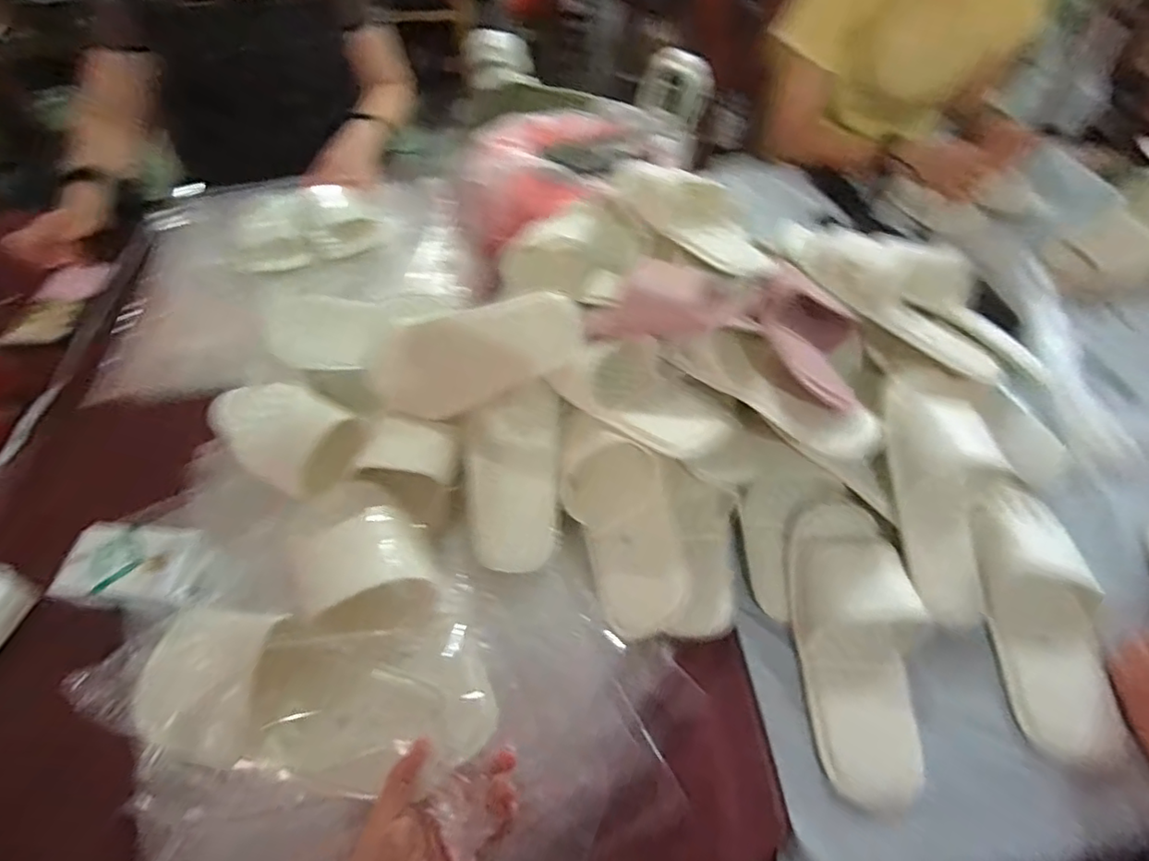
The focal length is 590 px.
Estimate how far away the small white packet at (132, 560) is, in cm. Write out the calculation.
Edge pixels: (60, 566), (198, 566)
True size parallel to the image plane ≈ 12.7 cm
Apparent size = 198 - 60 = 138 px
Depth = focal length · true size / apparent size = 590 · 12.7 / 138 = 54.3 cm
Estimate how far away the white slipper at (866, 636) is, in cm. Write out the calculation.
Edge pixels: (835, 500), (897, 809)
True size parallel to the image plane ≈ 28.0 cm
Apparent size = √((897 - 835)² + (809 - 500)²) = 315 px
Depth = focal length · true size / apparent size = 590 · 28.0 / 315 = 52.4 cm
